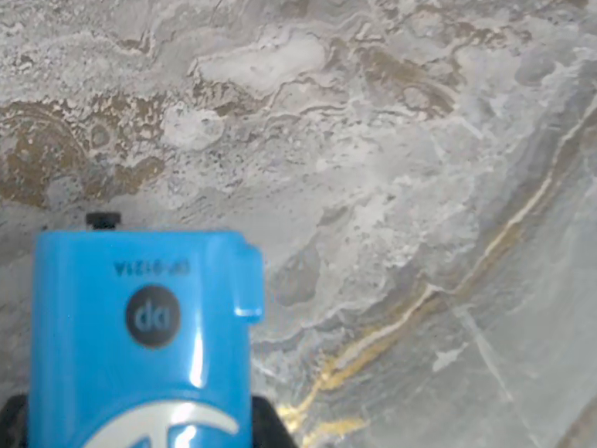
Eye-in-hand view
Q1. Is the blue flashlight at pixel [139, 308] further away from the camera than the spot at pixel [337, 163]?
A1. No

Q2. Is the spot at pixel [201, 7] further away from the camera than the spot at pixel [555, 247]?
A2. No

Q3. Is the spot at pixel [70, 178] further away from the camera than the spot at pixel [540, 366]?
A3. No

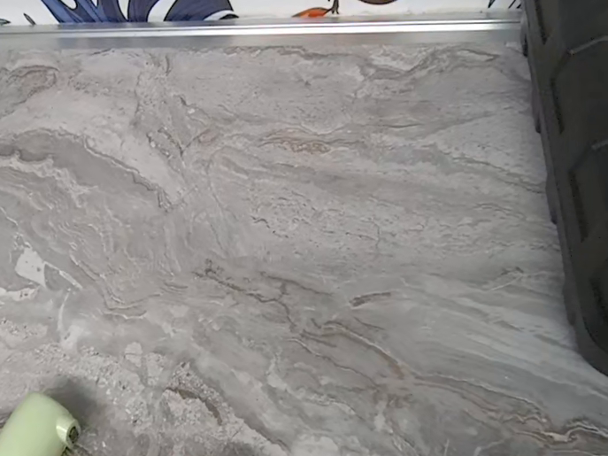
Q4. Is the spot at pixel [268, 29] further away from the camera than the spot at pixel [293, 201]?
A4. Yes

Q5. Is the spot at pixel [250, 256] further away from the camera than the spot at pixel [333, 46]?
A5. No

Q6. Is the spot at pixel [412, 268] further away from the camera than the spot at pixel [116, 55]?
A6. No

